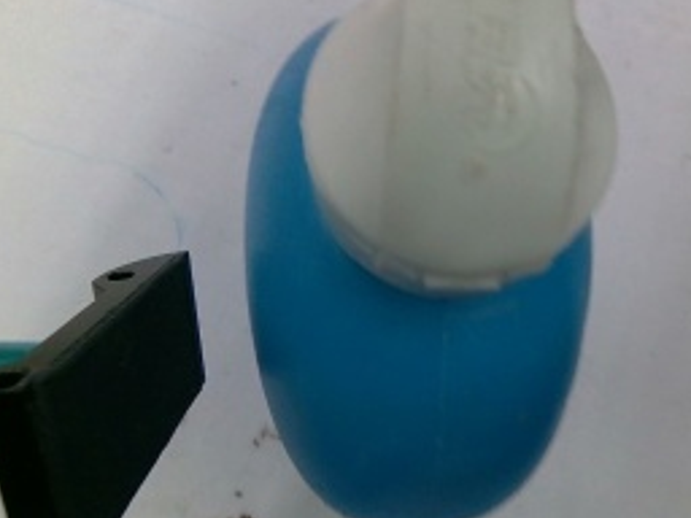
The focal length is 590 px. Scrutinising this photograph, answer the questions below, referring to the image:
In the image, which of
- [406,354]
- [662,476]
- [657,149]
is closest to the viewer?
[406,354]

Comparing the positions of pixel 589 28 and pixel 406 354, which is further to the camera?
pixel 589 28

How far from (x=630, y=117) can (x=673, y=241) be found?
0.062 metres

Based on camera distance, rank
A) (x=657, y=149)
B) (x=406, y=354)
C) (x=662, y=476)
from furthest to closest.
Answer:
(x=657, y=149), (x=662, y=476), (x=406, y=354)

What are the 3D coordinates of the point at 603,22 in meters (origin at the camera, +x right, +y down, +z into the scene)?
(0.126, -0.116, 0.274)

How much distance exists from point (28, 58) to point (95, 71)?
0.028 meters

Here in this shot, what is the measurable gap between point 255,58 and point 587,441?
0.716ft

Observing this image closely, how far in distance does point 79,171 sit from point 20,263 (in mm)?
43

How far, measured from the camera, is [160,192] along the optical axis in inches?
9.95

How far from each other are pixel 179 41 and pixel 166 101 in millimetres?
29

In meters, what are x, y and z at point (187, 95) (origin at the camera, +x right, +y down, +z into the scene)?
(-0.067, -0.070, 0.262)

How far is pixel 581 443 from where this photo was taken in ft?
0.761

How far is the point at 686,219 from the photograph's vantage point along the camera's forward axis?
9.96 inches

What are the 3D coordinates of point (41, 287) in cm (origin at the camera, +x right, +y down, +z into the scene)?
(-11.8, 1.1, 24.4)

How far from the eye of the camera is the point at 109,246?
0.813 ft

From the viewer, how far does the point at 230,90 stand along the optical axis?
26.3 cm

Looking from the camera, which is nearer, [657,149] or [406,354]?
[406,354]

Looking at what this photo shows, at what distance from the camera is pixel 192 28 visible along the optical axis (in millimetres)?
269

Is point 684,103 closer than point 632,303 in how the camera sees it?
No

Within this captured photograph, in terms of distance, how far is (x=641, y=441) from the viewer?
0.762 ft

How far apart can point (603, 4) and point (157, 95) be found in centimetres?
21.4

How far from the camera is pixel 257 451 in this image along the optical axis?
0.759 feet

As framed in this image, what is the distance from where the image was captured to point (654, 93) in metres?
0.267
